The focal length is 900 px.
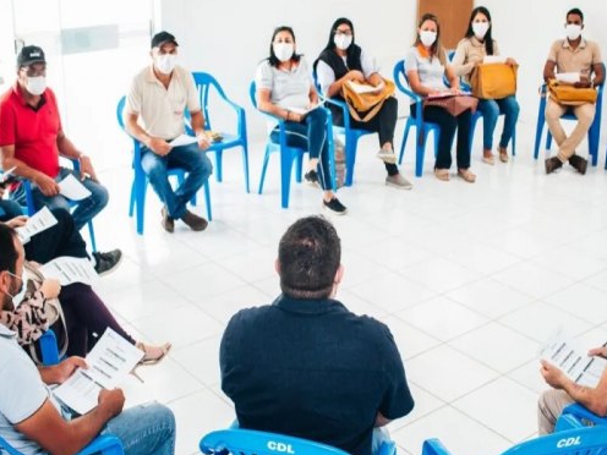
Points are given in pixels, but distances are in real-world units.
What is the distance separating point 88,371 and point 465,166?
4426 mm

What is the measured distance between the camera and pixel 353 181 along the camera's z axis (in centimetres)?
671

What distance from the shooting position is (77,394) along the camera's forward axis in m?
2.91

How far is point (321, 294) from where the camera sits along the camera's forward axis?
245 centimetres

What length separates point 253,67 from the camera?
24.2 feet

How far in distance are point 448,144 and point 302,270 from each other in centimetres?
454

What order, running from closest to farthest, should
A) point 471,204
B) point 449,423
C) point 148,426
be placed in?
point 148,426, point 449,423, point 471,204

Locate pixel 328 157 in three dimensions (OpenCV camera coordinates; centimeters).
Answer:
(17, -48, 615)

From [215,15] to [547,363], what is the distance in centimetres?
479

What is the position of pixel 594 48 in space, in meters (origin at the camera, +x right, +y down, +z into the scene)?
(2.30, -1.42, 7.09)

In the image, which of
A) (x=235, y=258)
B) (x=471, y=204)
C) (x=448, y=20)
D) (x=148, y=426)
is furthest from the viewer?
(x=448, y=20)

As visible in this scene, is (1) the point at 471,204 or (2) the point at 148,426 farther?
(1) the point at 471,204

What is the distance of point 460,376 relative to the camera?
412cm

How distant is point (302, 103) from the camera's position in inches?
245

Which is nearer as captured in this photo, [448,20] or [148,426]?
[148,426]

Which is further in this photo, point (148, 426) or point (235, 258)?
point (235, 258)

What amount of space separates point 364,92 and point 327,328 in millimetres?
4245

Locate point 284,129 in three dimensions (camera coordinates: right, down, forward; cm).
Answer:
(-13, -67, 610)

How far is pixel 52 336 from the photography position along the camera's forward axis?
322cm

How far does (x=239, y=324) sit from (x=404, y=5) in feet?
20.7

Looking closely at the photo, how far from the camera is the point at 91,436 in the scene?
2651 millimetres

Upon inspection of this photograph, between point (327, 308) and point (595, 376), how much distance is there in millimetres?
1170

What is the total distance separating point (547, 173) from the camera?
6945 millimetres
